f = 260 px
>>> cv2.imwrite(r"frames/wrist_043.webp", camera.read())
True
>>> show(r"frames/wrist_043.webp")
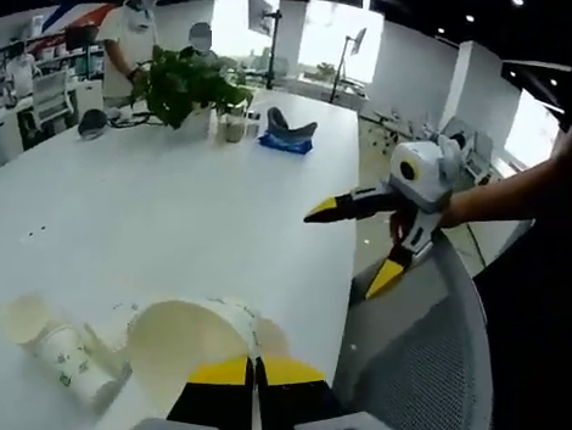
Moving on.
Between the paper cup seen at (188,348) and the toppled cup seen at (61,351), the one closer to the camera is the paper cup.
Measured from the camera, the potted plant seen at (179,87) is 62cm away.
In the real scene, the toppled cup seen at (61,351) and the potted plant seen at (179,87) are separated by 68cm, point to point.
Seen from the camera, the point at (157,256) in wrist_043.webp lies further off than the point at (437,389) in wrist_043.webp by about 19cm.
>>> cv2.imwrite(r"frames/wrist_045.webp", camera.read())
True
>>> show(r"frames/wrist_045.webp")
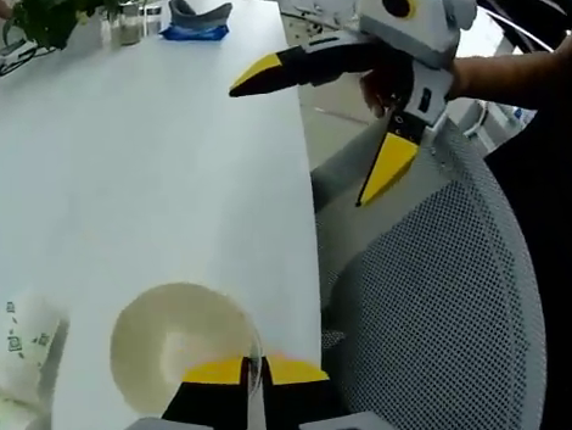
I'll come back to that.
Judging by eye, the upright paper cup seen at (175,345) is 11cm from the camera.
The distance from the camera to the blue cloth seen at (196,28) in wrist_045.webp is 50cm.
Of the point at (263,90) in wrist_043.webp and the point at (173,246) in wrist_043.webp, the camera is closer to the point at (173,246) in wrist_043.webp.
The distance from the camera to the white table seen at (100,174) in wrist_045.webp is 24cm.
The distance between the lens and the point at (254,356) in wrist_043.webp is 11cm.
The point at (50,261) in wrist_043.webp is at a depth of 30cm.
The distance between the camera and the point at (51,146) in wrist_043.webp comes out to 65cm.
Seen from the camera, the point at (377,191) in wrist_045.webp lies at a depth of 14cm.
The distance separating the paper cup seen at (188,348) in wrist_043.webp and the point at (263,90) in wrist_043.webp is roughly 194cm.
